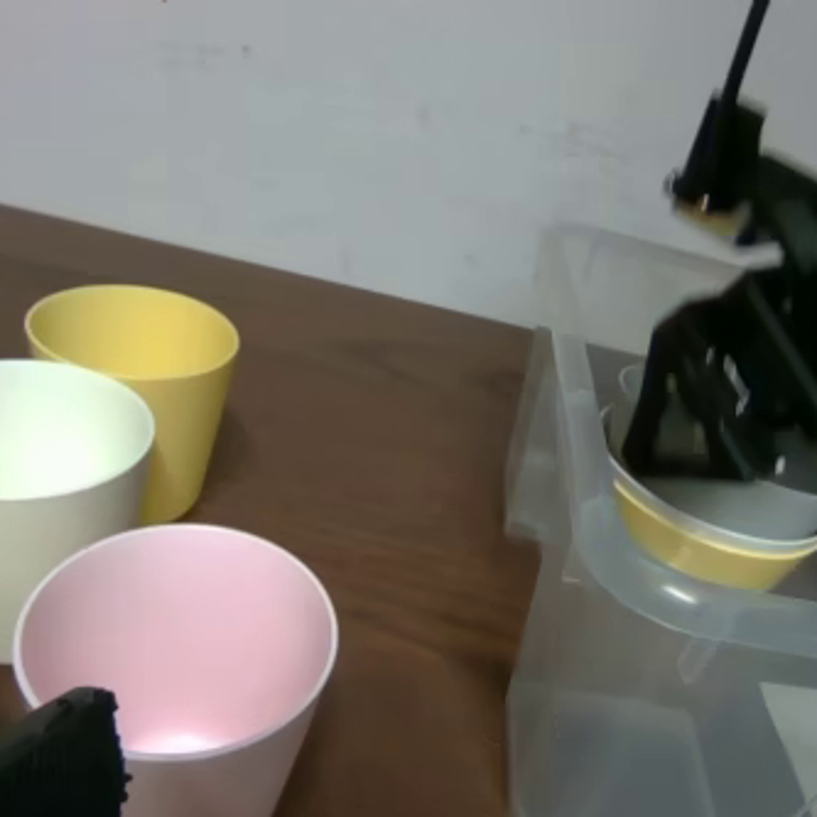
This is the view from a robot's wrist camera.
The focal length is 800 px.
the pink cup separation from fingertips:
17 cm.
